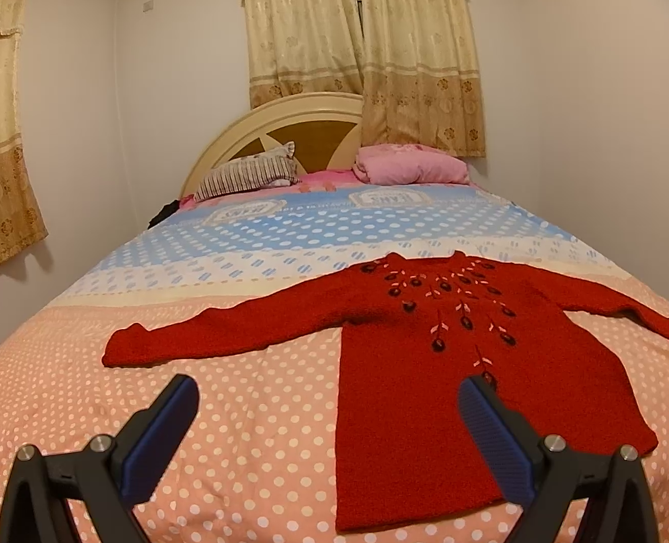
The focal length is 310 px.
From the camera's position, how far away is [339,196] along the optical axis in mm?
1271

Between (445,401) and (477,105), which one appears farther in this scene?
(477,105)

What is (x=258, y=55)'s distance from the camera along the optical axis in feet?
5.249

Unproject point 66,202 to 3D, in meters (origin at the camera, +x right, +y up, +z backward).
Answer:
(-1.591, 0.444, -1.312)

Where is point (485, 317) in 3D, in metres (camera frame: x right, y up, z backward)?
(0.215, -0.063, -0.403)

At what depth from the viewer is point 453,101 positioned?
5.479 feet

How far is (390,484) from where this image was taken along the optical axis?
208mm

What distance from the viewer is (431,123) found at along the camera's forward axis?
1732mm

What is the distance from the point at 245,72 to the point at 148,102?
2.491 ft

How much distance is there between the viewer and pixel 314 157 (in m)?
1.876

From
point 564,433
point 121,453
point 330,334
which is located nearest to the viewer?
point 121,453

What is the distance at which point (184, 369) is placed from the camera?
364 millimetres

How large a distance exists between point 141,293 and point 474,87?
2113 mm

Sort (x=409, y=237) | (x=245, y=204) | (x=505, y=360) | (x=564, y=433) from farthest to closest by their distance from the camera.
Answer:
(x=245, y=204)
(x=409, y=237)
(x=505, y=360)
(x=564, y=433)

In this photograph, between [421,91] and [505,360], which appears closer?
[505,360]

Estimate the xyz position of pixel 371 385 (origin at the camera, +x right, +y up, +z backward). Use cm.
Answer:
(4.1, -12.2, -31.8)

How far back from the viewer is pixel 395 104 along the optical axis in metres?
1.694

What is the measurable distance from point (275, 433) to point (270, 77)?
200.5 cm

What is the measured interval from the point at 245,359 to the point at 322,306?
0.147 meters

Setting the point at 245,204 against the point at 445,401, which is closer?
the point at 445,401

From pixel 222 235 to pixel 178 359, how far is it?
23.87 inches

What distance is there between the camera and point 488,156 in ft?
6.081

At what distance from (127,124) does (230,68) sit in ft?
2.932
